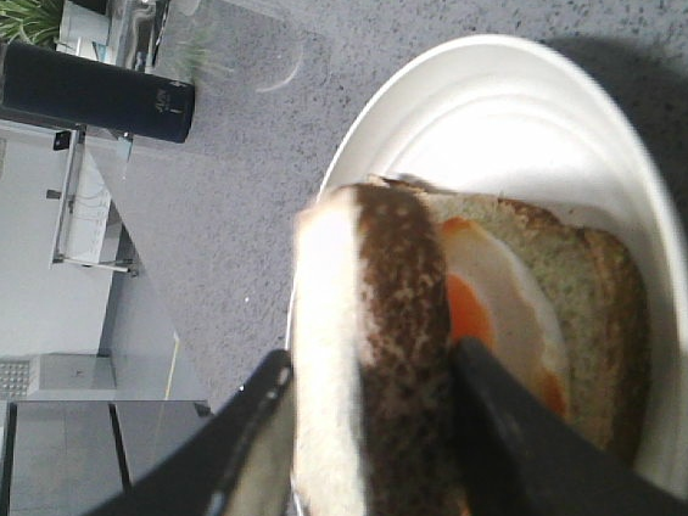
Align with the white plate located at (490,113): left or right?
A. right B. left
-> A. right
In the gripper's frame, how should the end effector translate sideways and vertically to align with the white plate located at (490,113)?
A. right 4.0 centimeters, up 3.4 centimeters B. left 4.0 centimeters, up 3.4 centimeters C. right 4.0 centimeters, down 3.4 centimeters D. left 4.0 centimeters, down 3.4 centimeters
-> A. right 4.0 centimeters, up 3.4 centimeters
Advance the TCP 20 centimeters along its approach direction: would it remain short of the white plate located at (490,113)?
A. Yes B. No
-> B. No
